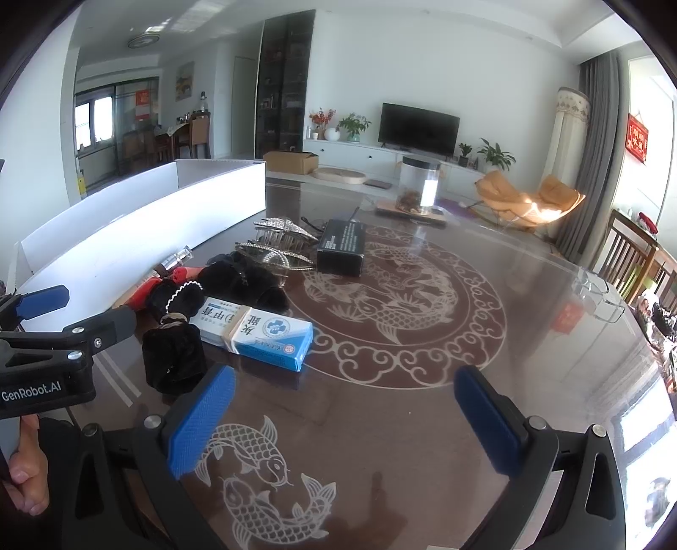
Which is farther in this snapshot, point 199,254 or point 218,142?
point 218,142

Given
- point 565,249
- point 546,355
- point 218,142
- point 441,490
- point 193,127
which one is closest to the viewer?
point 441,490

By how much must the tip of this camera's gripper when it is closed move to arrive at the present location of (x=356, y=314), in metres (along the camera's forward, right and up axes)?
(0.156, 0.013, 0.010)

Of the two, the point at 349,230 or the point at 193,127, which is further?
the point at 193,127

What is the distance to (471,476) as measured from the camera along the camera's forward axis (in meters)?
0.14

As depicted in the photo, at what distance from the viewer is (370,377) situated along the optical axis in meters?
0.22

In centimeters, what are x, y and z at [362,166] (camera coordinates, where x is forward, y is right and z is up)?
(280.0, 22.4, 144.7)

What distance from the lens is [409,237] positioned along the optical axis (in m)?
0.46

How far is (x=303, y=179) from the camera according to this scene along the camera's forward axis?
2.66m

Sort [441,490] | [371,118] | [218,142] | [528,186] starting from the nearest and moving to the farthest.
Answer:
[441,490] → [528,186] → [371,118] → [218,142]

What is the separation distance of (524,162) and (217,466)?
3259mm

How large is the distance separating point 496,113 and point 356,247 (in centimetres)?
298.9

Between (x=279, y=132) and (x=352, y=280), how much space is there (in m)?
3.53

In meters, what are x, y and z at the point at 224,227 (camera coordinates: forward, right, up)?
(0.420, -0.212, 0.112)

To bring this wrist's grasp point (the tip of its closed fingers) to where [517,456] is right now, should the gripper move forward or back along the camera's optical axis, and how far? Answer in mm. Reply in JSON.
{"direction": "back", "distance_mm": 76}

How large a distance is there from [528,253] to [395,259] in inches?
14.65

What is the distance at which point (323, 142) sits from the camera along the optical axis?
2834 mm

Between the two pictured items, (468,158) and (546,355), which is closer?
(546,355)

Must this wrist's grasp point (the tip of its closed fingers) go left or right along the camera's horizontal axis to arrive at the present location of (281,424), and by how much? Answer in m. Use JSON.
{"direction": "left", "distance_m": 0.048}

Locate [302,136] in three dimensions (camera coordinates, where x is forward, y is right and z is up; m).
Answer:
(2.908, -0.522, 1.980)

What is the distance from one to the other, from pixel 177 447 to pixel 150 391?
17.6 cm

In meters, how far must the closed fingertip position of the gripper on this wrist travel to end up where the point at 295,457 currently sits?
0.10

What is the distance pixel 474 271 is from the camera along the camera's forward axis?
39.1 cm

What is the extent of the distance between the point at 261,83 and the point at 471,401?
4.07m

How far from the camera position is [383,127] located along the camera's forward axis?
257.7 cm

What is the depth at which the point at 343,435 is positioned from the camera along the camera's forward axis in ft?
0.58

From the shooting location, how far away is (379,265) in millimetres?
370
